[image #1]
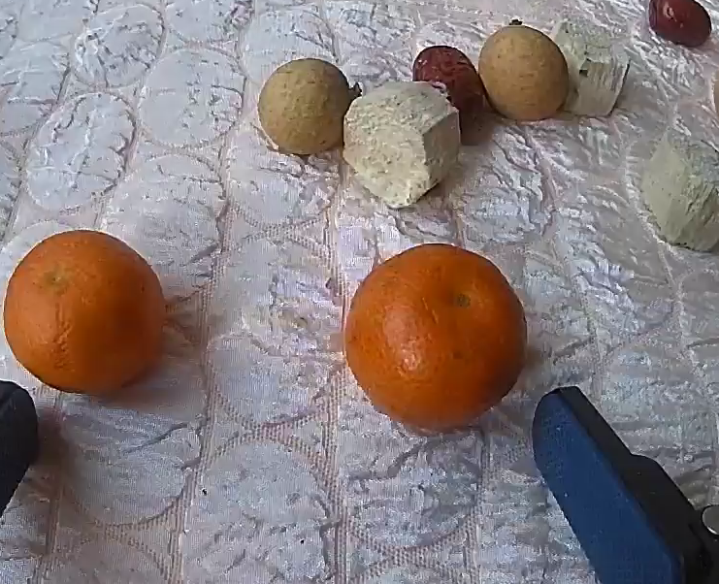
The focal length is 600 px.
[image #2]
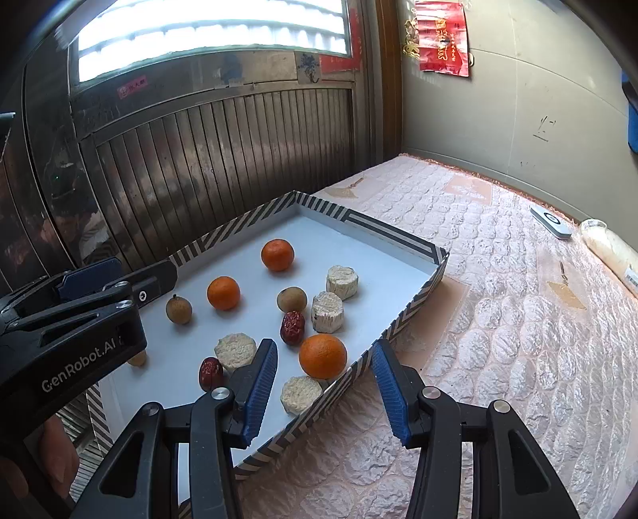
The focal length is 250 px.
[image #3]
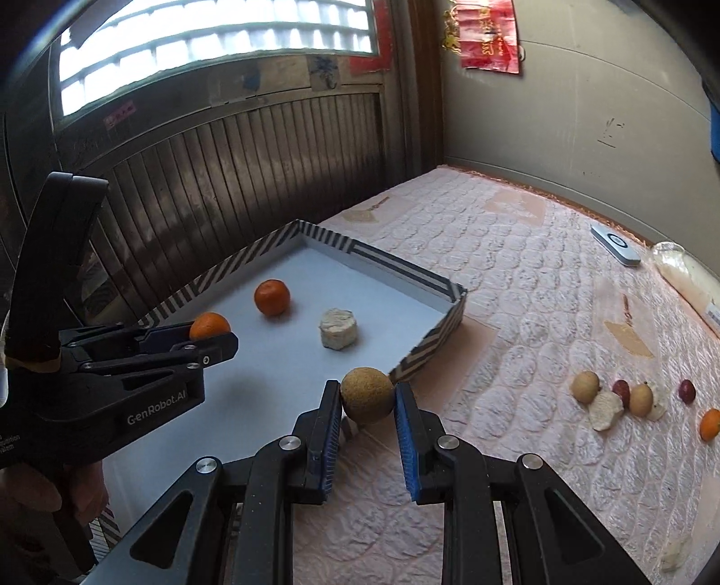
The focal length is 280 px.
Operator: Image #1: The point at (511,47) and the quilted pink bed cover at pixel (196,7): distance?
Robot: 105 millimeters.
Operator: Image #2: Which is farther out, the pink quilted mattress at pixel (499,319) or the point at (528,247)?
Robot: The point at (528,247).
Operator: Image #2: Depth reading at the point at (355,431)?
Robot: 139 millimeters.
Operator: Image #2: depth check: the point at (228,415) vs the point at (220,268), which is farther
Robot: The point at (220,268).
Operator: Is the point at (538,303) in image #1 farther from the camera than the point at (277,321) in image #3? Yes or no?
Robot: No.
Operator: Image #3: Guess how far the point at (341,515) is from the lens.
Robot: 132 millimeters.
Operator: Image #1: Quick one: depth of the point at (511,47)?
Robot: 146 millimeters.
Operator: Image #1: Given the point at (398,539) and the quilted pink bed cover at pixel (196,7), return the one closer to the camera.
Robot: The point at (398,539).
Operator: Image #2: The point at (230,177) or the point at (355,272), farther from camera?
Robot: The point at (230,177).
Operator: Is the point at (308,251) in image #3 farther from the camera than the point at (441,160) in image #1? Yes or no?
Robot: Yes.
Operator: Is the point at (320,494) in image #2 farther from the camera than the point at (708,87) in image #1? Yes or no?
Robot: No.
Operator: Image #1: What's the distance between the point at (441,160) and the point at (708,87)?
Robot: 134 millimeters.
